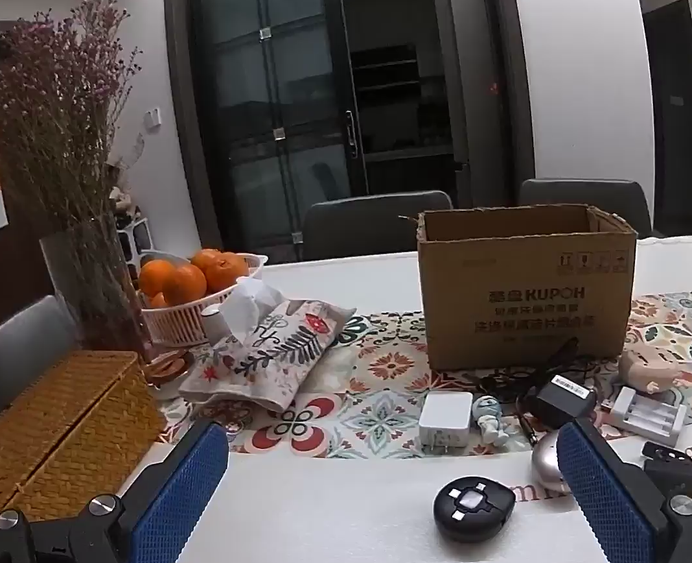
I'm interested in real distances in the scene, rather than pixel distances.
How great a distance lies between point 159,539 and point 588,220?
538mm

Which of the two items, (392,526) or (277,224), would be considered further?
(277,224)

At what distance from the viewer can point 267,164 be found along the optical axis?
5.914 feet

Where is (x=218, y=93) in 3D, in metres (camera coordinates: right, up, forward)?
(-0.629, 0.904, 1.701)

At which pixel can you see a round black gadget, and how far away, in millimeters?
[473, 506], 228 millimeters

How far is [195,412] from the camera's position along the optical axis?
43.4cm

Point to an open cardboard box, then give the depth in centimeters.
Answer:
(527,289), 36.2 centimeters

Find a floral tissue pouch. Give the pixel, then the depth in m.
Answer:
[267, 354], 0.418 m

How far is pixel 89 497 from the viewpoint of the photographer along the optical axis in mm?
278

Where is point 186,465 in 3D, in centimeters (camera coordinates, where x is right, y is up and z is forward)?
(-4.0, -4.4, 8.5)

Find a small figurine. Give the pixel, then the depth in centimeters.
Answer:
(491,419), 31.5 centimeters

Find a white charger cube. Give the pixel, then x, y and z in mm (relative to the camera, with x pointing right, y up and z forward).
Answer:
(446, 419), at (86, -120, 325)

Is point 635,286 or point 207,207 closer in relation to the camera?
point 635,286

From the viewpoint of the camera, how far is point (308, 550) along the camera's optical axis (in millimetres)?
246

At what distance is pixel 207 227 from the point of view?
6.156ft

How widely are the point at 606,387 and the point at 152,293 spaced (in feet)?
2.30

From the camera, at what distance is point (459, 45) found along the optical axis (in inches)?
59.95

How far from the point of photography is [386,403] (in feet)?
1.30

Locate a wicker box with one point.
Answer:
(53, 438)

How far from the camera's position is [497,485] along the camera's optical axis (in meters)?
0.24

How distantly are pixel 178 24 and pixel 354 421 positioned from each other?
1978 millimetres

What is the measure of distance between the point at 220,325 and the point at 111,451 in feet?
0.72

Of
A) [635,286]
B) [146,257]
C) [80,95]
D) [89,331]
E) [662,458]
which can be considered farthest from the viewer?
[146,257]
